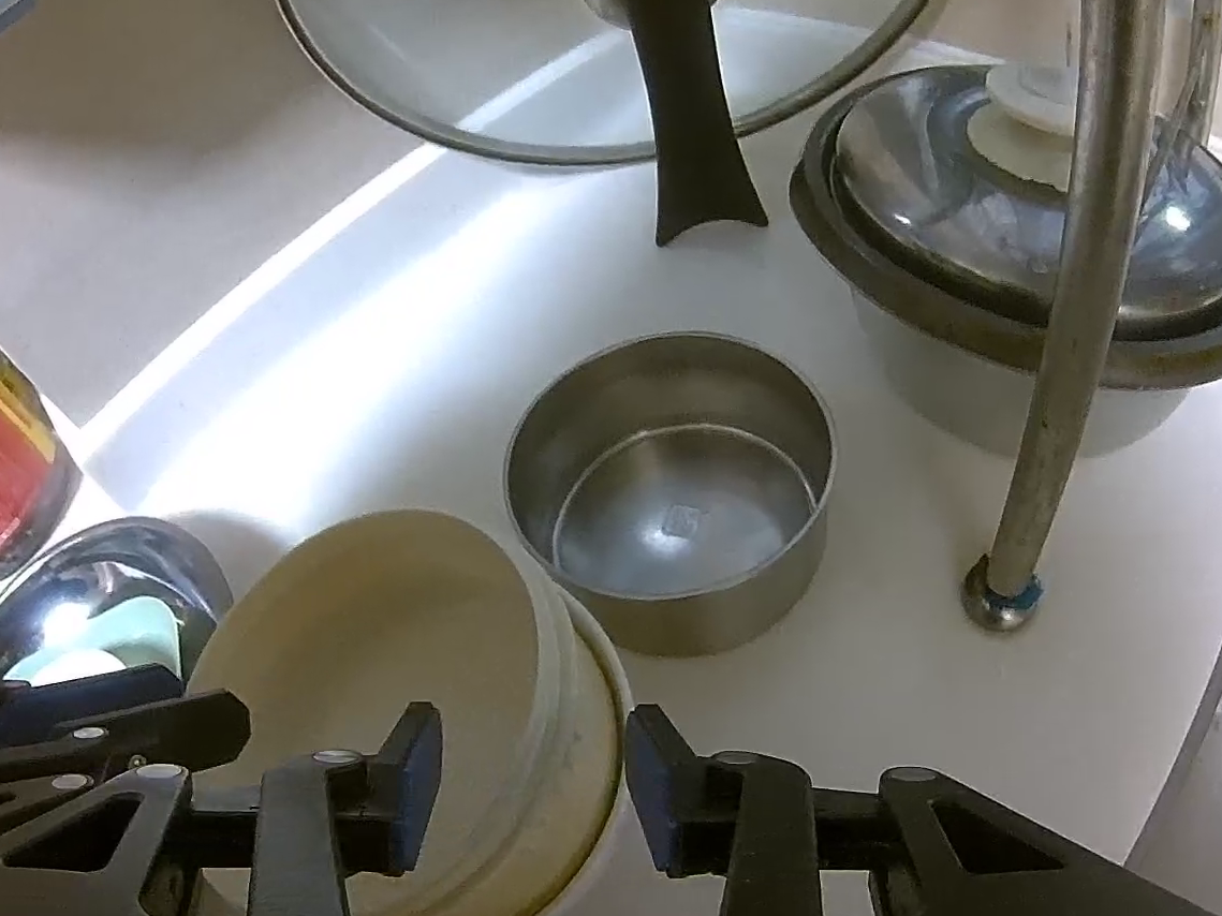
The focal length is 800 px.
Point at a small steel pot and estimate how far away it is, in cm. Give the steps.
Location: (668, 478)
Edge pixels: (575, 367), (794, 602)
Size in the image = √((794 - 575)² + (602 - 367)²) = 321 px
Real size ≈ 11.6 cm
Depth = focal length · real size / size in the image = 800 · 11.6 / 321 = 28.9 cm
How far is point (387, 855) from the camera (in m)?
0.09
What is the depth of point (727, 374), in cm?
29.3
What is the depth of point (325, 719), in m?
0.20
